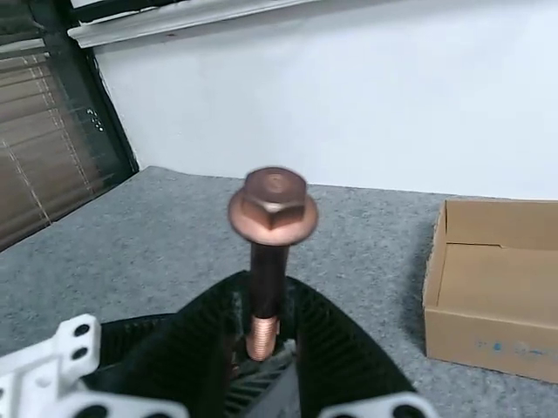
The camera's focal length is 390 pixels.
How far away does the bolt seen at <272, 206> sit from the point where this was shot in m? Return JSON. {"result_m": 0.085}
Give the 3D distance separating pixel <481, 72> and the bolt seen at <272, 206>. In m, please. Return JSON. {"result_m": 0.405}
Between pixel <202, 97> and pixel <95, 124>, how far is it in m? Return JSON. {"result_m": 0.235}
